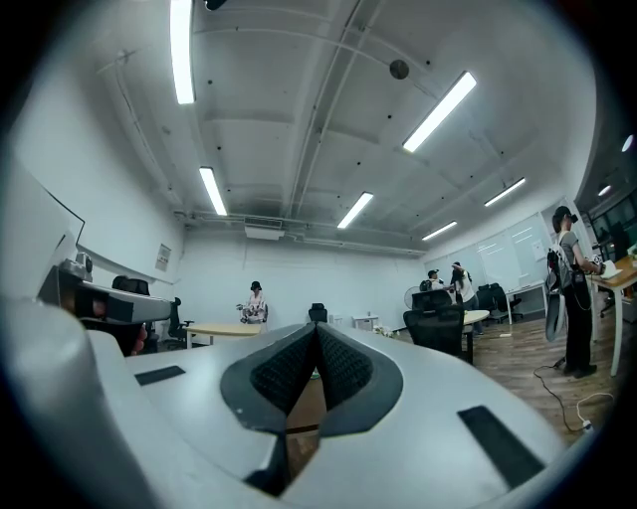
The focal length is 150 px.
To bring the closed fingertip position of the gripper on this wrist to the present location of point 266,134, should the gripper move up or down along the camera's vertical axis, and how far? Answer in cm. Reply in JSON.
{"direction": "up", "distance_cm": 191.7}

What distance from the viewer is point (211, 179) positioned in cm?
189.1

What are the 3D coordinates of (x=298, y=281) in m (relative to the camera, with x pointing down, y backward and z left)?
(0.847, -4.071, 0.545)

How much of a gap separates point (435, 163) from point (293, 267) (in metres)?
4.452

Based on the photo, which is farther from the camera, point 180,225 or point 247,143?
point 180,225

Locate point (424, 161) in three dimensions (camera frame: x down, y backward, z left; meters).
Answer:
(-1.973, -2.614, -2.342)

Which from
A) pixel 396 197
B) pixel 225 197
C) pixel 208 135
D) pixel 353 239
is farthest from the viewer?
pixel 353 239

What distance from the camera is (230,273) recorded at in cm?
362.2

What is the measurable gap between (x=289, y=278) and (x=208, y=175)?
9.941 ft

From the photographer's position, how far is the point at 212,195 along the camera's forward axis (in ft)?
7.267

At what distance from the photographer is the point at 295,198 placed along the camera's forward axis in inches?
141.39

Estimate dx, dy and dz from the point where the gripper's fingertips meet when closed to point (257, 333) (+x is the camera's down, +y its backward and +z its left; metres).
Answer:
(1.052, -1.683, 0.803)

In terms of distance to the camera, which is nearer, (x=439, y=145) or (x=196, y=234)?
(x=439, y=145)

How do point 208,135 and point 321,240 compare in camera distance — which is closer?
point 208,135

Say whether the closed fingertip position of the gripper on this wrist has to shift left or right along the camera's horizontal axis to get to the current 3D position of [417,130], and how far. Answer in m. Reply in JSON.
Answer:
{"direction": "right", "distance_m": 1.178}

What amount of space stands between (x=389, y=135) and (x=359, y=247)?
3.108 metres

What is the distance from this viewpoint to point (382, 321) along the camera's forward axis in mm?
4333

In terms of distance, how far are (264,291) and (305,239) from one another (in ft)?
5.780

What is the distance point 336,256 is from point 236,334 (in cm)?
353.4

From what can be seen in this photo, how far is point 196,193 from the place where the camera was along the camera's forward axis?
9.038ft

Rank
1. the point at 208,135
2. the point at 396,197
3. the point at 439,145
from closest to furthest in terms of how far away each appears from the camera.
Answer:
the point at 208,135 < the point at 439,145 < the point at 396,197

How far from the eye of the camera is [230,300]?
3.397m

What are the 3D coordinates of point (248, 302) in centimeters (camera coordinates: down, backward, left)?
(116.3, -311.7, 156.4)

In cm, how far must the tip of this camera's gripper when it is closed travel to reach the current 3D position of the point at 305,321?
405.8

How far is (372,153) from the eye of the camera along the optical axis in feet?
8.346

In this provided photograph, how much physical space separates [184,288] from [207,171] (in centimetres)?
315.0

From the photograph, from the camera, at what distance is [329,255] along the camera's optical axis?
4.619m
